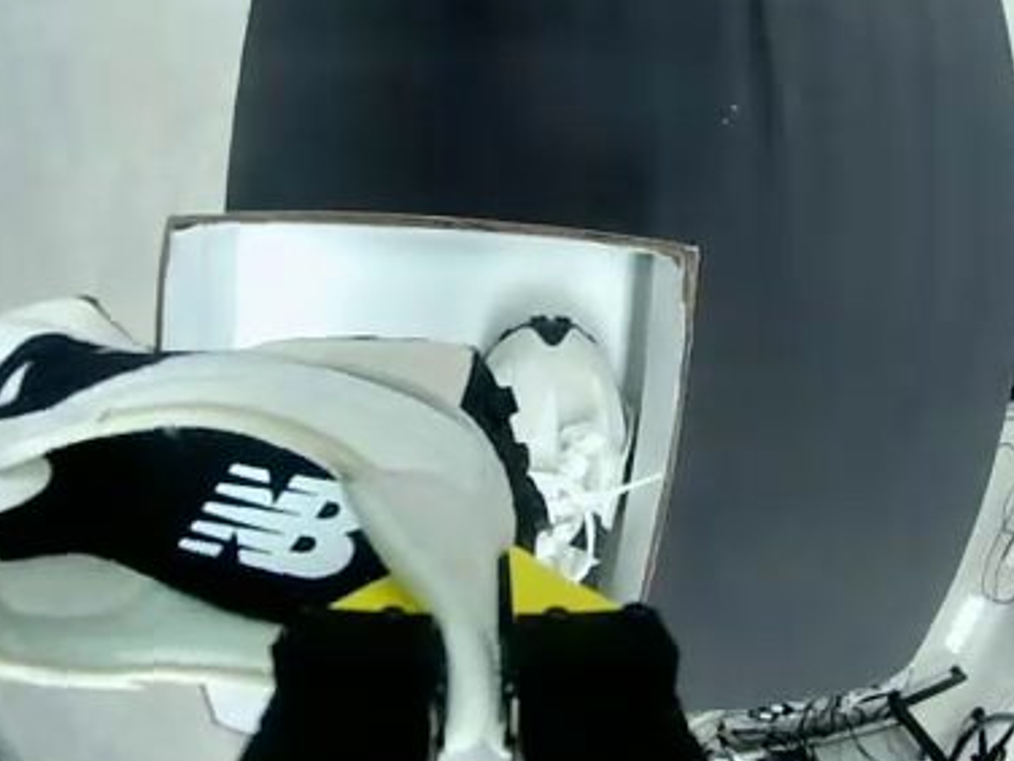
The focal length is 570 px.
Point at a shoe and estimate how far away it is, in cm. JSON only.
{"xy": [573, 425], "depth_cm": 31.1}
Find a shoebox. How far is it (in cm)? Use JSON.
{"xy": [249, 276], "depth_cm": 37.8}
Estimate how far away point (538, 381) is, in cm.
31.7
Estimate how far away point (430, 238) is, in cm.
36.7
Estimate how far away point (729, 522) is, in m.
0.394
